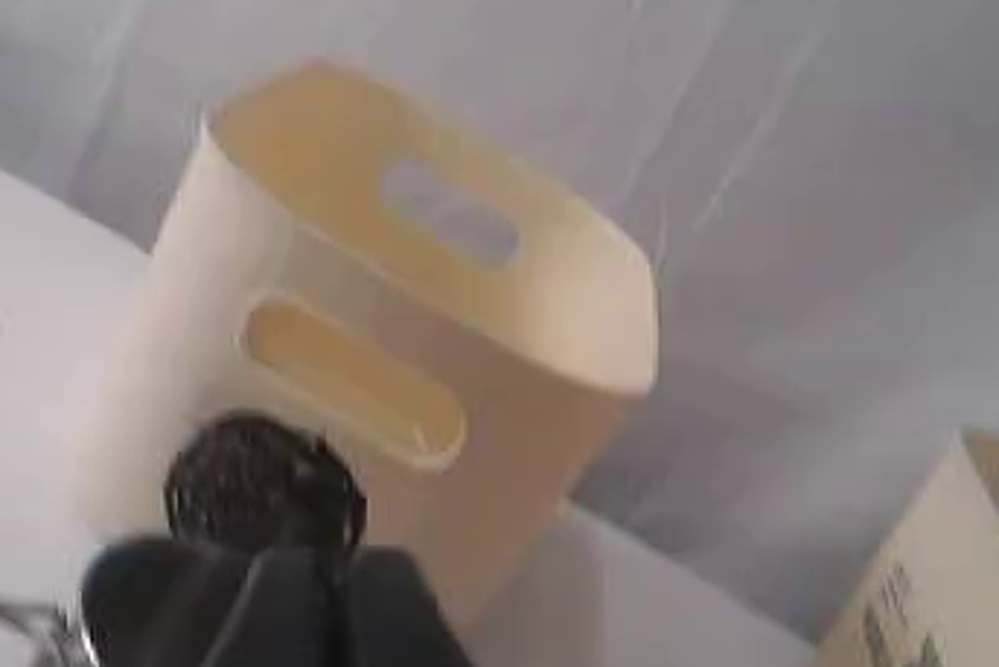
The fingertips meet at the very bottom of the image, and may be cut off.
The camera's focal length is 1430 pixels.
lateral correction for the circle bin located at (467,377) (m):
right 0.047
tool tip to the circle bin located at (467,377) along axis (m):
0.314
